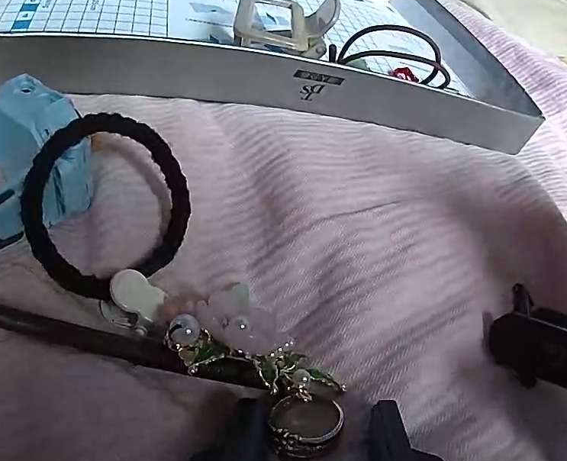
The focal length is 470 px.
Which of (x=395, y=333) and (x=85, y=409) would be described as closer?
(x=85, y=409)

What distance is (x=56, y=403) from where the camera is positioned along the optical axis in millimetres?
92

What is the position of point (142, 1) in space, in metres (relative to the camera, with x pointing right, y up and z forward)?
(-0.087, 0.142, 0.254)

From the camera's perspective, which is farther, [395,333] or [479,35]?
[479,35]

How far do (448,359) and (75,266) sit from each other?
11.6 centimetres

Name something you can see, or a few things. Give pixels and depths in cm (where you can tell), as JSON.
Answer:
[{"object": "beaded brooch", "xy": [249, 353], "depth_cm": 11.2}, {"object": "ring", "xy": [305, 426]}]

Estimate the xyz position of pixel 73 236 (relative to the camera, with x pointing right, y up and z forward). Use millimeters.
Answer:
(-64, 0, 134)

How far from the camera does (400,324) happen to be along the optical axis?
5.56 inches

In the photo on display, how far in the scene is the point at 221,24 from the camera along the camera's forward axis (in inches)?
10.39

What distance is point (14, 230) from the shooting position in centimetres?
12.2

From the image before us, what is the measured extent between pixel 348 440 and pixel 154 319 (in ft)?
0.190

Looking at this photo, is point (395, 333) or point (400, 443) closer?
point (400, 443)

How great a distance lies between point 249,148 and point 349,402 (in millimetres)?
112

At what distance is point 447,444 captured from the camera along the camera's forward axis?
4.43 inches

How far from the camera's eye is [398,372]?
12.7 centimetres

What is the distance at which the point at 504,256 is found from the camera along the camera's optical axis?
0.185 m

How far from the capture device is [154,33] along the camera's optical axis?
236mm

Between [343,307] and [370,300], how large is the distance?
0.010 metres
